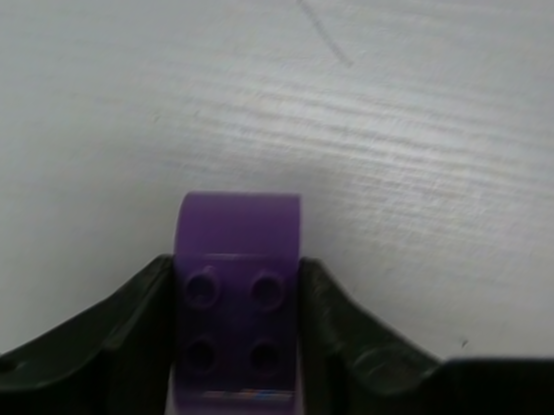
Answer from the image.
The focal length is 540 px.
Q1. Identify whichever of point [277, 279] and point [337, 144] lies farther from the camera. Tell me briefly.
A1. Point [337, 144].

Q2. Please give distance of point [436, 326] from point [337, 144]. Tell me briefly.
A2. Around 0.057 meters.

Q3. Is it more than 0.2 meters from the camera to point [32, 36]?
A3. No

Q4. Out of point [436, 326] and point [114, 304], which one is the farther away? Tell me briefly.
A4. Point [436, 326] is further away.

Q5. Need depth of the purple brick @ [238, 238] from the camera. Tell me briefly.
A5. Roughly 0.131 meters from the viewpoint.

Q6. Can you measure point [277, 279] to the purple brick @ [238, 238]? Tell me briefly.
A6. They're about 0.014 meters apart.

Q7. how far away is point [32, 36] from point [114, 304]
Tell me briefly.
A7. I get 0.093 meters.

